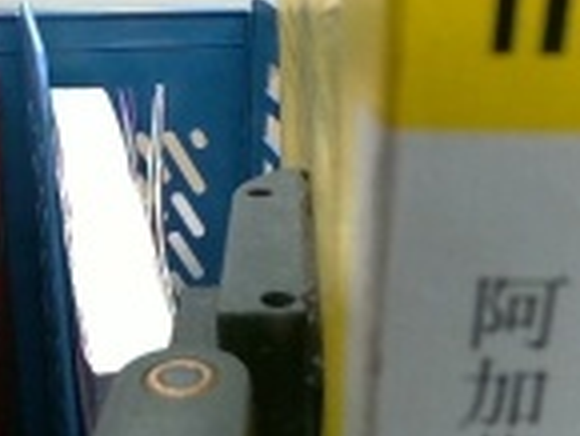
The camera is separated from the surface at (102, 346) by 15.7 centimeters.
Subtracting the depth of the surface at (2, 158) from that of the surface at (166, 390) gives -23.4 centimeters.
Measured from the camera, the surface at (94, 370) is 14.7 centimeters away.
